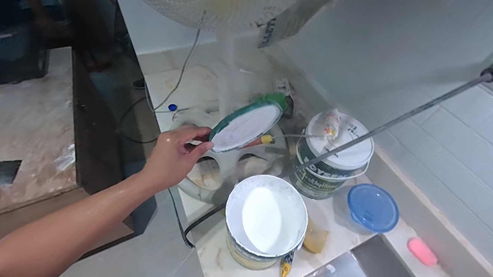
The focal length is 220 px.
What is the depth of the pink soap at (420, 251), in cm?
62.4
